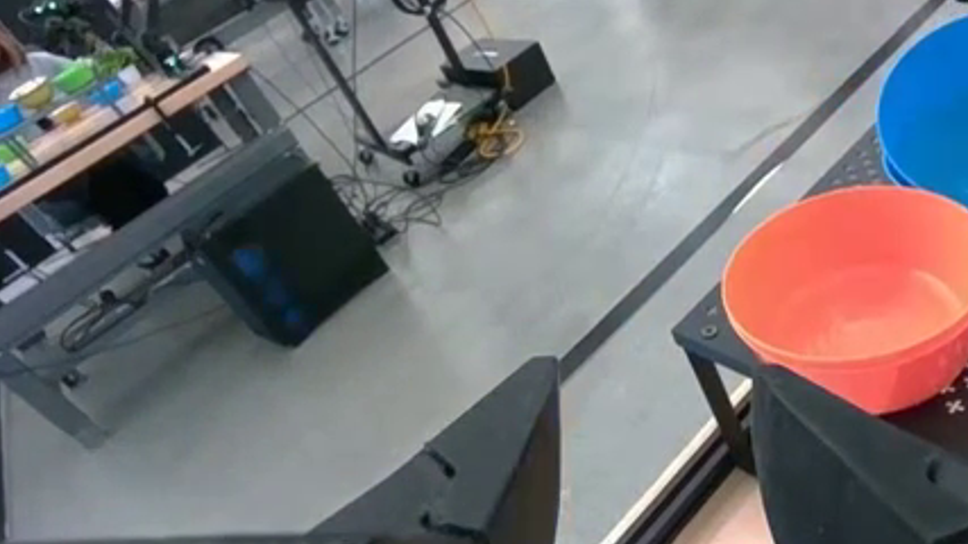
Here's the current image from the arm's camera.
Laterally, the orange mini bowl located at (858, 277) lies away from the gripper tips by 12.5 cm right.
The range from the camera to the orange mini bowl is 38.2 cm.
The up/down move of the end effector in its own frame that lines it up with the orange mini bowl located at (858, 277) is 8.1 cm down.
